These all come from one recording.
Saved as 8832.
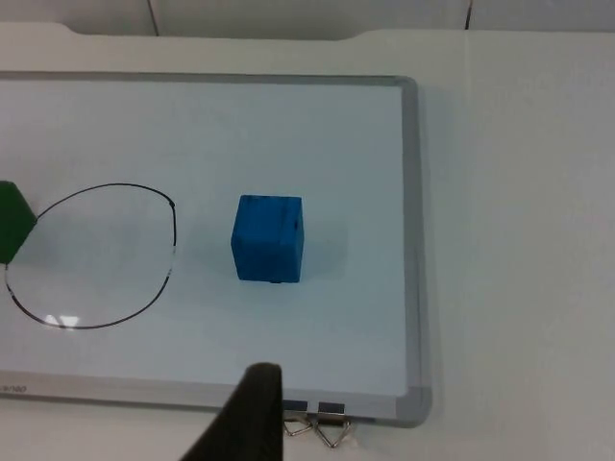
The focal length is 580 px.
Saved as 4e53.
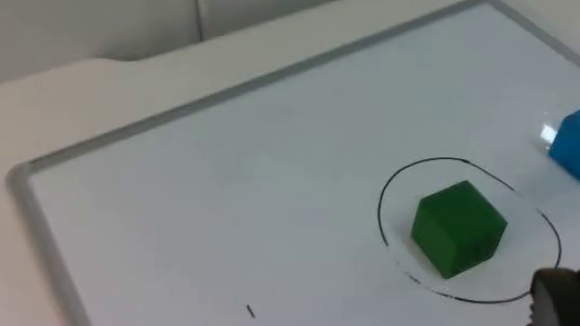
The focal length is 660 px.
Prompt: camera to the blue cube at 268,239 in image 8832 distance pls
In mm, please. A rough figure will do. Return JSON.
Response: {"value_mm": 432}

